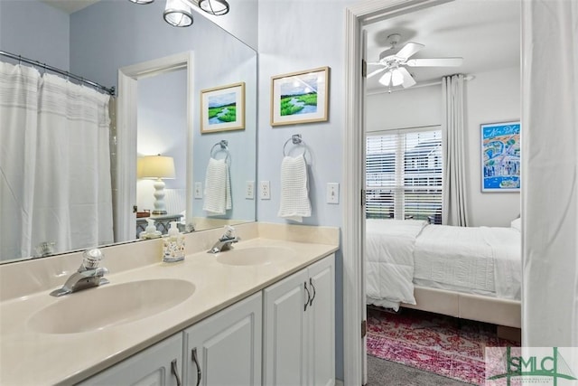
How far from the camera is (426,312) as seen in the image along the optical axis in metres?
2.80

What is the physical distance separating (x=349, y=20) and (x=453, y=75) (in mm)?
3339

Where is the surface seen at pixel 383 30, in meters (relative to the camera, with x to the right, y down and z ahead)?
(0.95, -1.63, 3.09)

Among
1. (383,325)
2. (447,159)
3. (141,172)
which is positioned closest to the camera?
(141,172)

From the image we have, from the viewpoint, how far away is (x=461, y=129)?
4.29m

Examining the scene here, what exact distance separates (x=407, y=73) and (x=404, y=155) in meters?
1.73

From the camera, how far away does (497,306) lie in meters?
2.21

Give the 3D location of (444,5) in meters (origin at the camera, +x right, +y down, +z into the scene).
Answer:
(1.33, -1.60, 2.62)

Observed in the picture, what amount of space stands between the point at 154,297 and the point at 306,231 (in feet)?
3.03

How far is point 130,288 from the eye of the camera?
1.07 meters

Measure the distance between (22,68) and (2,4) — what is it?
18 cm

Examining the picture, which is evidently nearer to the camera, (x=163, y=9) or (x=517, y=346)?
(x=163, y=9)

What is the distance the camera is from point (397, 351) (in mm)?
2156

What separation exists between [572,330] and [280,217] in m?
1.37

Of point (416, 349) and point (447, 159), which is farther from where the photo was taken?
point (447, 159)

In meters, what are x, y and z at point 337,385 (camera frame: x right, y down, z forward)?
(0.27, 1.07, 1.71)

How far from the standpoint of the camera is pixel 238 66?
194 centimetres

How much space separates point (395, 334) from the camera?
94.4 inches

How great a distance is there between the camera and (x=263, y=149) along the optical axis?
198cm

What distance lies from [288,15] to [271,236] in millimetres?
1375

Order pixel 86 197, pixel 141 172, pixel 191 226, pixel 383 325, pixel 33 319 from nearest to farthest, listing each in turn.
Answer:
pixel 33 319, pixel 86 197, pixel 141 172, pixel 191 226, pixel 383 325

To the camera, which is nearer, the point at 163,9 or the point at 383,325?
the point at 163,9

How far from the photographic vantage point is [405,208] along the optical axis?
4.85 metres
